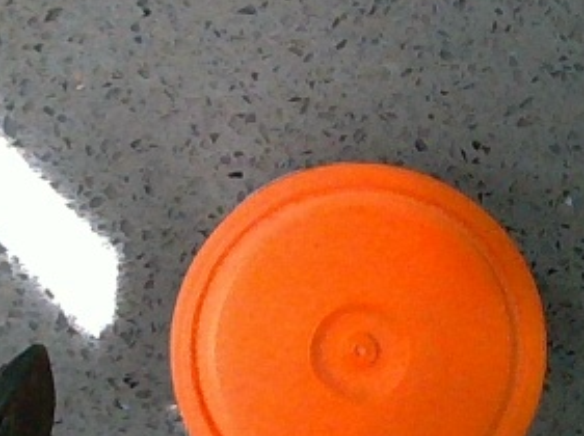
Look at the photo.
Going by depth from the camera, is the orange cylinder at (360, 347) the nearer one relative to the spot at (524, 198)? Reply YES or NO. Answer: YES
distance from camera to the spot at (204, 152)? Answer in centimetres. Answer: 17.4
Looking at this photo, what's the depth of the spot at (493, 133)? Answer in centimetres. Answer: 17.5
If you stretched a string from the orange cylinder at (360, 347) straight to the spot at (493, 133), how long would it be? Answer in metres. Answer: 0.091
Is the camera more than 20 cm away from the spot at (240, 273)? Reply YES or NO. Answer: NO
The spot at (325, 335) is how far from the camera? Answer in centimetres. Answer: 9.9
